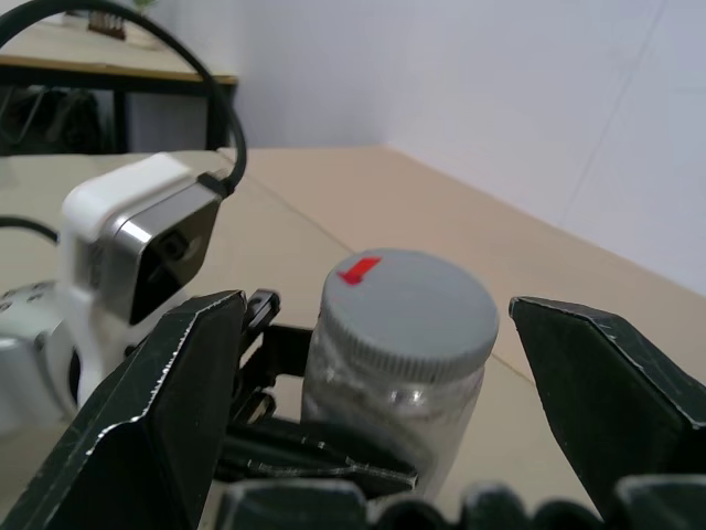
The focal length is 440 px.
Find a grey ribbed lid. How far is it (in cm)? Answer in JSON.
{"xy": [410, 306], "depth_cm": 12.5}
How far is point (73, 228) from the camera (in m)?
0.12
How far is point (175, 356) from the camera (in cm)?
6.6
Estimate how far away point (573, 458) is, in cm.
7.9
